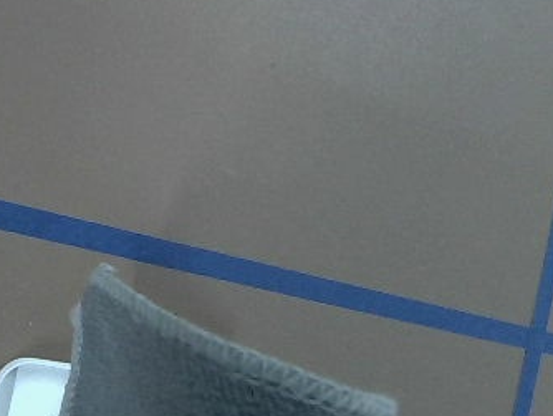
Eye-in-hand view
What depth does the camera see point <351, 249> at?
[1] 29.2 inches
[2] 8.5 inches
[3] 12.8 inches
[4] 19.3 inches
[3] 12.8 inches
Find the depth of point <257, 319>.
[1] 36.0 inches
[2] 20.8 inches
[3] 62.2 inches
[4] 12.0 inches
[4] 12.0 inches
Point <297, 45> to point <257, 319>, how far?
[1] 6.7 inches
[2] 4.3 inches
[2] 4.3 inches
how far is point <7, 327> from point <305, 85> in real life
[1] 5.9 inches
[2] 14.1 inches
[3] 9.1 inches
[1] 5.9 inches
